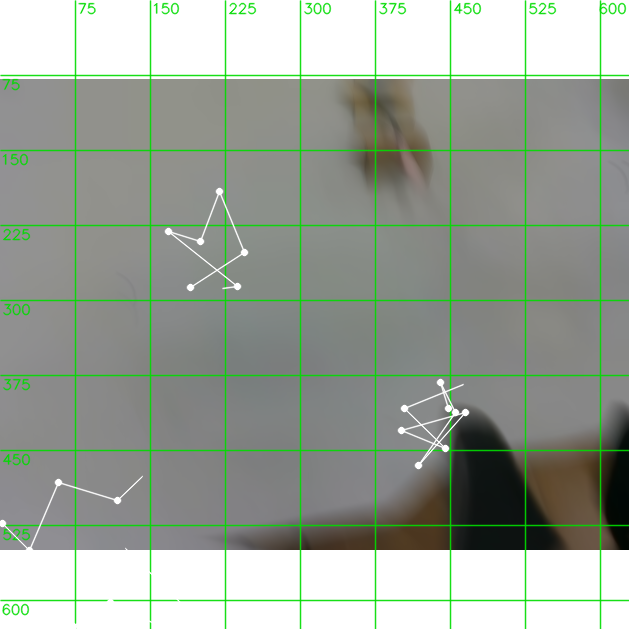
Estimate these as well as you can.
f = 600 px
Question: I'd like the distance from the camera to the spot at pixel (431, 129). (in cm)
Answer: 62

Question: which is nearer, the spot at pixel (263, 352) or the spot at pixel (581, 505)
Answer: spot at pixel (263, 352)

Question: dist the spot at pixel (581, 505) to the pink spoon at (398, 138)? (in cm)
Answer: 100

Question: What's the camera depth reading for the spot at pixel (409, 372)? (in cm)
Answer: 50

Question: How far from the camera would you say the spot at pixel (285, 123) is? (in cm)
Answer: 62

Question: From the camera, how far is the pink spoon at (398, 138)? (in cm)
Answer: 57

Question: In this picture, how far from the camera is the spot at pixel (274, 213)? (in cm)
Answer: 57

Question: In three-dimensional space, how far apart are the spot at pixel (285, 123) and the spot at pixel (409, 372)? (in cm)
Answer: 30

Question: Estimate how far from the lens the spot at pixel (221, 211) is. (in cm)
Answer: 57

